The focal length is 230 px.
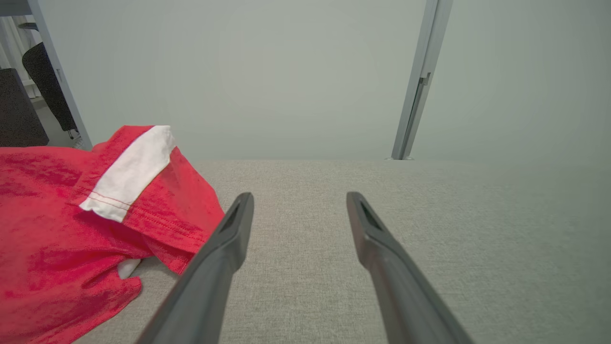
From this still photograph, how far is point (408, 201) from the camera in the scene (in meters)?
0.327

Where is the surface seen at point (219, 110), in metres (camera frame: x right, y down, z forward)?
(-0.252, -0.213, 0.682)

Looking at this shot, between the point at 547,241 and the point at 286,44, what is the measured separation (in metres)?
0.644

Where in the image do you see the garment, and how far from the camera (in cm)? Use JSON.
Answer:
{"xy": [52, 239], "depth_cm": 18.5}

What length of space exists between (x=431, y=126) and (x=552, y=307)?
0.641 meters

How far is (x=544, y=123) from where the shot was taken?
28.80 inches

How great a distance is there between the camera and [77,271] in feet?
0.607

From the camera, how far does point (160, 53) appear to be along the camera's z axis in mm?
599

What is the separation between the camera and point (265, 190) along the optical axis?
0.350 m

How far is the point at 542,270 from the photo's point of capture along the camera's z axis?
0.228 m

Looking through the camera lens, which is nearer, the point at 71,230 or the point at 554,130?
the point at 71,230

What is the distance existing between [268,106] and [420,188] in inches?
19.29

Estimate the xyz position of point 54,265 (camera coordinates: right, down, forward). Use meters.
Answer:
(-0.207, 0.068, 0.181)

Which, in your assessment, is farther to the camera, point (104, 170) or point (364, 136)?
point (364, 136)

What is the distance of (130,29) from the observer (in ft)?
1.851

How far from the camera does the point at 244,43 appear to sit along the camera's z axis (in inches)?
23.54

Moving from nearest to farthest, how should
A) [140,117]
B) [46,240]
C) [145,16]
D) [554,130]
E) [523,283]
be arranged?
[46,240]
[523,283]
[145,16]
[140,117]
[554,130]

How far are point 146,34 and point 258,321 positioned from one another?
0.723 m
